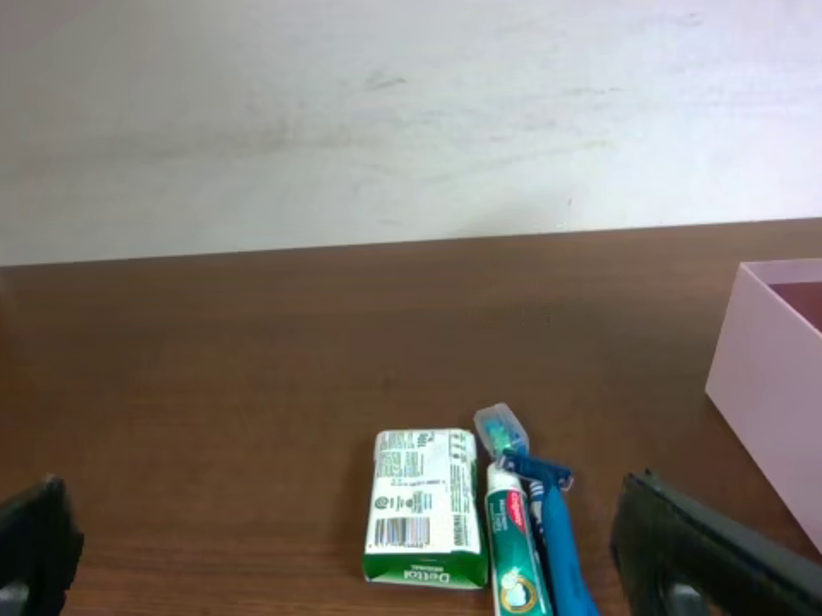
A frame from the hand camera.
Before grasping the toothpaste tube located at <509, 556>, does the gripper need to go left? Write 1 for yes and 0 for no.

0

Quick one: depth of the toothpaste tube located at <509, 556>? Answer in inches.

9.9

